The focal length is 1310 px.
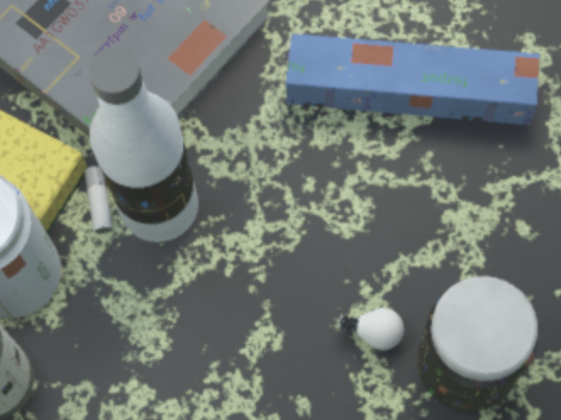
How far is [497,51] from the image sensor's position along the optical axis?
0.985 m

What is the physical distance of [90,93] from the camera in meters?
0.993

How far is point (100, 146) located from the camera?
2.768ft

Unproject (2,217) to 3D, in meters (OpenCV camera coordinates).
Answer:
(-0.181, 0.005, 0.848)

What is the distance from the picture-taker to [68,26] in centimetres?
101.3

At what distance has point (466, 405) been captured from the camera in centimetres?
90.6

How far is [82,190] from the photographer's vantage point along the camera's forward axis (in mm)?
997

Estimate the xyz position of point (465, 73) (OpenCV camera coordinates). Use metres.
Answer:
(0.137, -0.101, 0.980)

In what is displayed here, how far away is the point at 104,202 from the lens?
979 mm

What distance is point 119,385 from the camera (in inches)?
37.16

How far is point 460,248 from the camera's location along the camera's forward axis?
973 mm

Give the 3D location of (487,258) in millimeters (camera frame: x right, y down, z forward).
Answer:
(153, 36, 969)
